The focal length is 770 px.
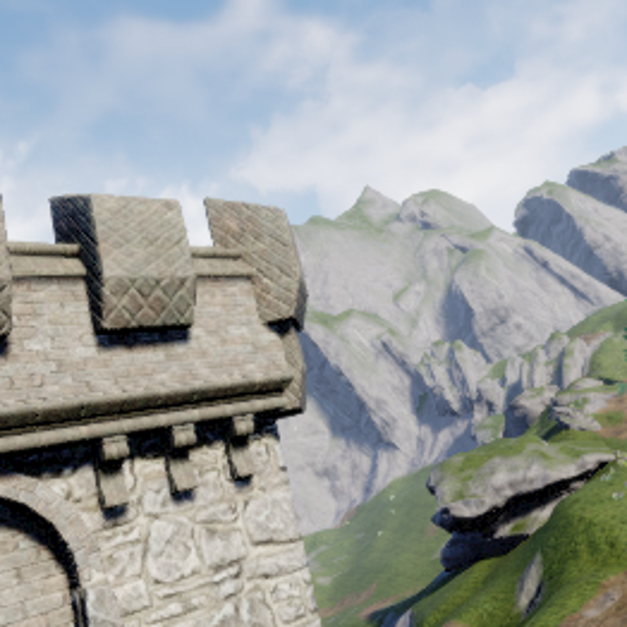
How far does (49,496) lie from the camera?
9669mm

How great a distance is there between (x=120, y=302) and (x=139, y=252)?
74cm

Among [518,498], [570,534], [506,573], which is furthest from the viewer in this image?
[518,498]

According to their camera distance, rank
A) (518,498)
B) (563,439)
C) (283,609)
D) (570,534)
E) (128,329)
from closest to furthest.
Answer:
1. (128,329)
2. (283,609)
3. (570,534)
4. (518,498)
5. (563,439)

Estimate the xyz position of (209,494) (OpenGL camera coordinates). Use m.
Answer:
(-1.41, -2.48, -11.12)

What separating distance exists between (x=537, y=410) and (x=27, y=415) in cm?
7465

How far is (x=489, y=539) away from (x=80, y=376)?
51560mm

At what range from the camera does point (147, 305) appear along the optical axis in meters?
10.4

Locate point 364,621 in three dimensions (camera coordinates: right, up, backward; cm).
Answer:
(469, -2616, -6852)

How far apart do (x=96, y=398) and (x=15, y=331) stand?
4.18 ft

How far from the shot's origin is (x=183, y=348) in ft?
36.1

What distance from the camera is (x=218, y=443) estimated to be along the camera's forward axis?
37.6ft

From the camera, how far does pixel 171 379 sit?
35.2 ft

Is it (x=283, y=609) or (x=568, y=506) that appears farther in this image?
(x=568, y=506)

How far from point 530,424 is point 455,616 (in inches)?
1324

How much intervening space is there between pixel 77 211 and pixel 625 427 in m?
60.4

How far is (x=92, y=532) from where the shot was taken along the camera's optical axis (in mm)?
9919

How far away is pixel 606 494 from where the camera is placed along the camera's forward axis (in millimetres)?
46557

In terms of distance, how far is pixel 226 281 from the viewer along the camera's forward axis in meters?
11.9

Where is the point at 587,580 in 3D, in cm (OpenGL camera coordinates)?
(1413, -1350, -3969)

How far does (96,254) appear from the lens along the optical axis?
33.2 feet

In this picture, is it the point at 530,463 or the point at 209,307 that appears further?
the point at 530,463

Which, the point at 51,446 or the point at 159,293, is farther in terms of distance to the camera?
the point at 159,293
